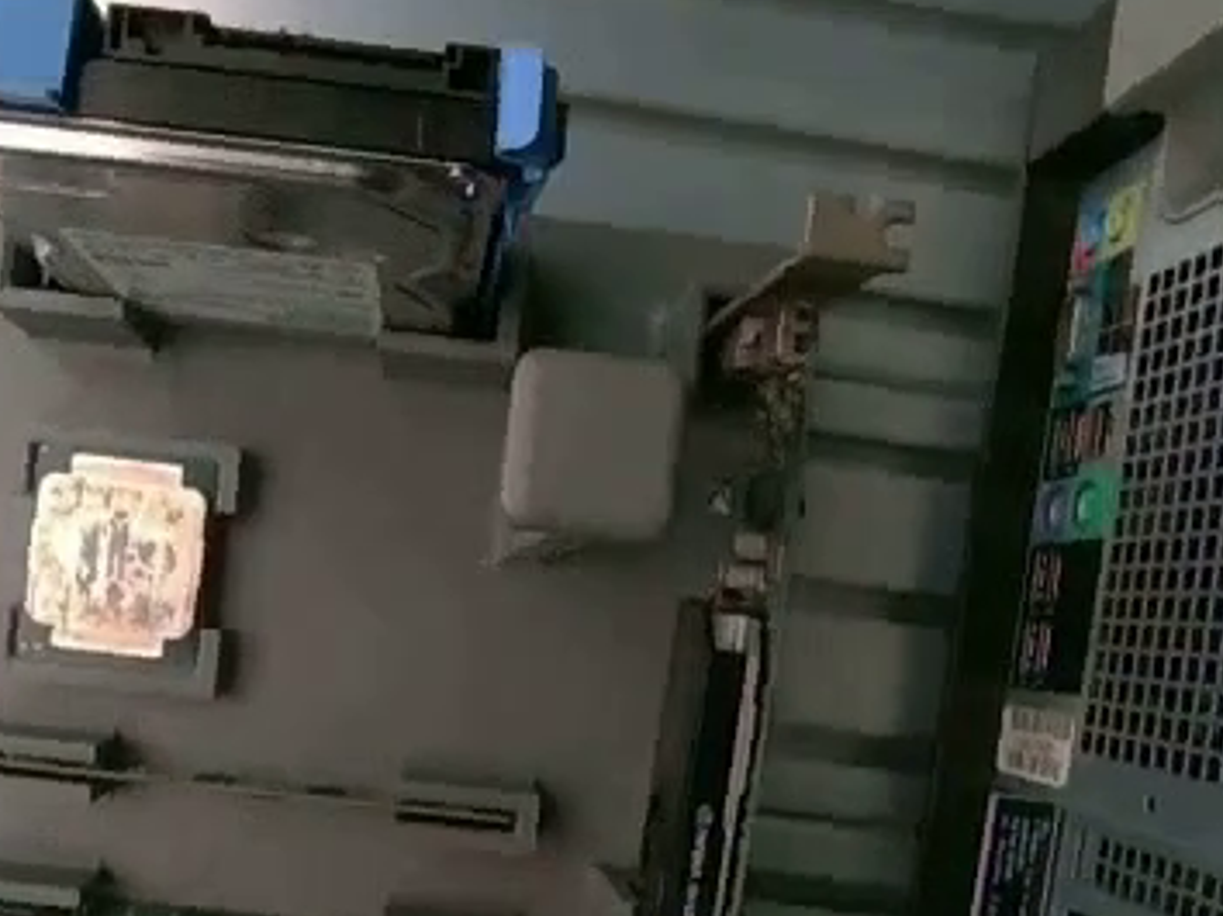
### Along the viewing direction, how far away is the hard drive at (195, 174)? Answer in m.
0.218

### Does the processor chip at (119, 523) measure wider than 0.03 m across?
yes

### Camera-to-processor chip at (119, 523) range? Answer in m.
0.343

